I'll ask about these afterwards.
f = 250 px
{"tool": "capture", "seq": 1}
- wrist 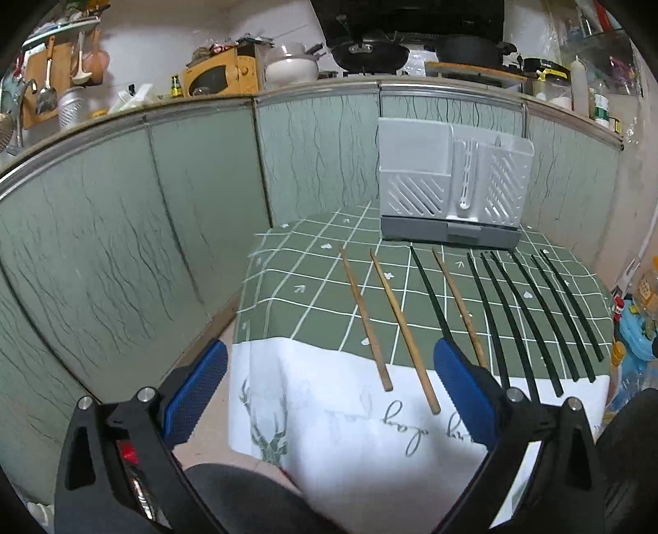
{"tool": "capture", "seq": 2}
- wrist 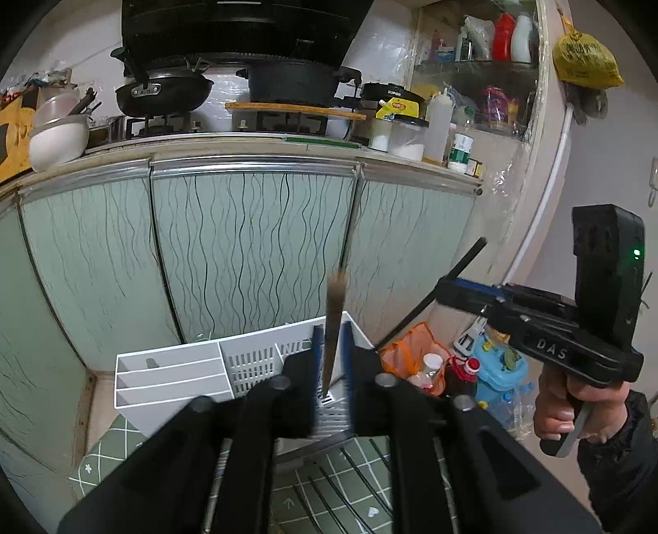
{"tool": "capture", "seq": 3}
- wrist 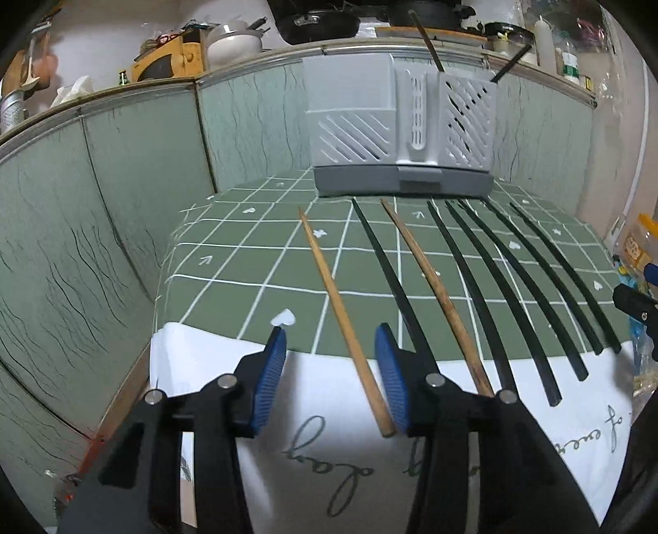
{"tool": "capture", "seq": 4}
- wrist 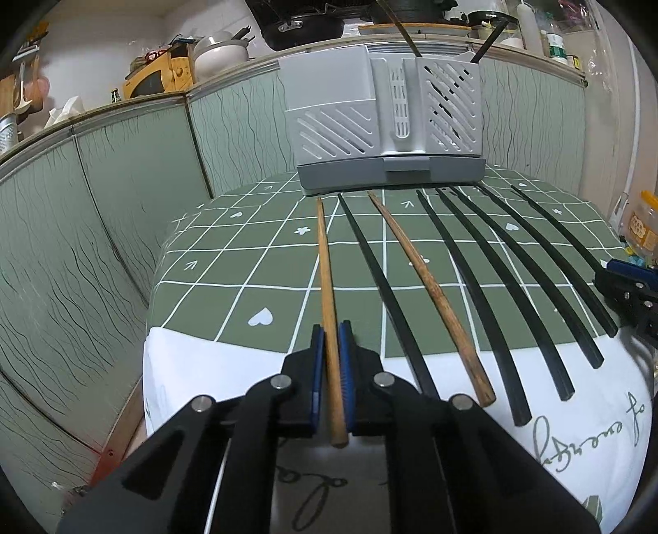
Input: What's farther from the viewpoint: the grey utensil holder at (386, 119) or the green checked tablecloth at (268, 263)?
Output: the grey utensil holder
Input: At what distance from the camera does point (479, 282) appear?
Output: approximately 13.9 cm
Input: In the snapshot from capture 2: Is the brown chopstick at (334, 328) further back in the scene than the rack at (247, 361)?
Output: nope
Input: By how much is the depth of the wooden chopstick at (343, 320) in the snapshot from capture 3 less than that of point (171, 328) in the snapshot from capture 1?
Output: 45.0 cm
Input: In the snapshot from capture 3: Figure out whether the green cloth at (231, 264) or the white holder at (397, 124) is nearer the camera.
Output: the green cloth
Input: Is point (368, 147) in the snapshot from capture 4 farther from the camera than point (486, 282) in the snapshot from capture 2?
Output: nope
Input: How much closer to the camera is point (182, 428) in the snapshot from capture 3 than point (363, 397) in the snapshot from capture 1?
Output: 11.5 cm
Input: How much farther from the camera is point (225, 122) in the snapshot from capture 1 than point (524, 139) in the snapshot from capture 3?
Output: 16.7 cm
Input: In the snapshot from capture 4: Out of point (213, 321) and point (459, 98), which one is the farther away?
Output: point (459, 98)
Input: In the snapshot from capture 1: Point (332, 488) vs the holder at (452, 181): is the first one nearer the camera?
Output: yep
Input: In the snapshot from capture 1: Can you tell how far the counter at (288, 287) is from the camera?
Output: approximately 30.1 cm
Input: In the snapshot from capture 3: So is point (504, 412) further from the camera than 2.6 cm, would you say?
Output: yep
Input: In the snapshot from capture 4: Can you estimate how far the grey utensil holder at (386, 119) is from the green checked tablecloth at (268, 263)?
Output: approximately 20.9 cm
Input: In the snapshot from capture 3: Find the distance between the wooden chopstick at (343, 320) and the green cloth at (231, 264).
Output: approximately 11.6 cm
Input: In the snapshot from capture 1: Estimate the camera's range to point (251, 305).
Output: approximately 31.0 cm
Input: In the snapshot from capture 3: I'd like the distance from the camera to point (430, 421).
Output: approximately 6.1 cm
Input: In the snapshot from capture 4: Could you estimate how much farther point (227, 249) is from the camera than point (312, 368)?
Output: approximately 13.4 cm
